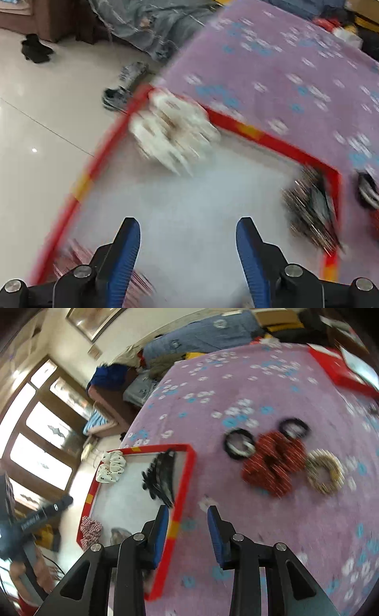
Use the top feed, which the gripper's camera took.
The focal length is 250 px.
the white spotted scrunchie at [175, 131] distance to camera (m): 0.251
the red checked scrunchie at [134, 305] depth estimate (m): 0.164
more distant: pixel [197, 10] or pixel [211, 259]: pixel [197, 10]
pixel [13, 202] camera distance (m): 0.925
